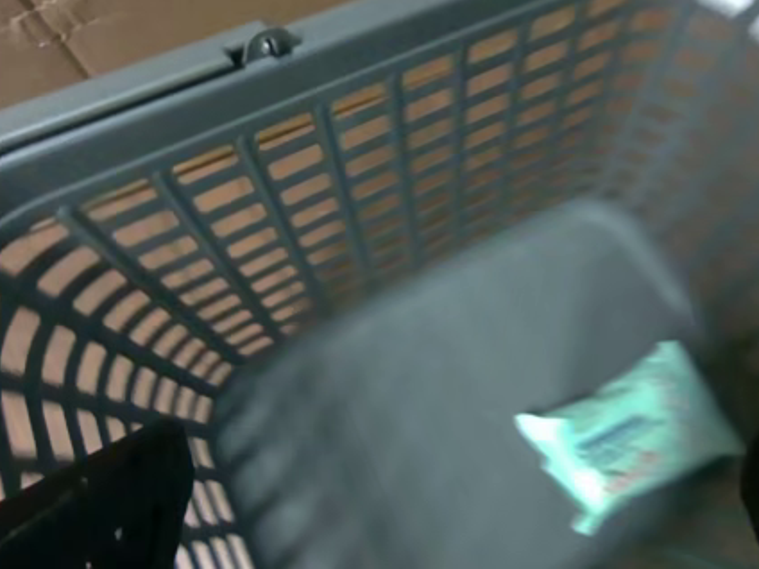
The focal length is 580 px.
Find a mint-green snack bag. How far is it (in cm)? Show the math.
Pixel: (625, 441)
Opposite edges: (602, 386), (656, 485)
Size in the image = √((656 − 602)² + (485 − 386)²) = 113 px
Actual size ≈ 7.4 cm
Depth = focal length × actual size ÷ size in the image = 580 × 7.4 ÷ 113 = 38.0 cm
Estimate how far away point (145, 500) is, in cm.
8.3
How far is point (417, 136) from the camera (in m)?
0.323
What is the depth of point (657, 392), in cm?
40.8
